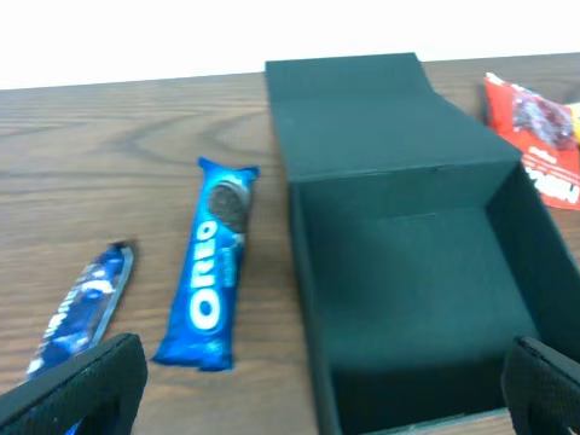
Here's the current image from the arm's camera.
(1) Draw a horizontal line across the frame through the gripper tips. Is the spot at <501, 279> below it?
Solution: No.
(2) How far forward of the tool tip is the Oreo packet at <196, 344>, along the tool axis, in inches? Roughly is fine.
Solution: 5 inches.
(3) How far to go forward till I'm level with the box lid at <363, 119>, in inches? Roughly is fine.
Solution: 13 inches.
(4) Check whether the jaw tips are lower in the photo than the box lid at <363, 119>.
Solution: Yes.
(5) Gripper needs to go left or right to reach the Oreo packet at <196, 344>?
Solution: Left.
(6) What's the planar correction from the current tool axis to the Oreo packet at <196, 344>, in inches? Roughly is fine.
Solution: Left by 4 inches, down by 5 inches.
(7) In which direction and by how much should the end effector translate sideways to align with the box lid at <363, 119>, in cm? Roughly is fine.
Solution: Right by 4 centimeters.
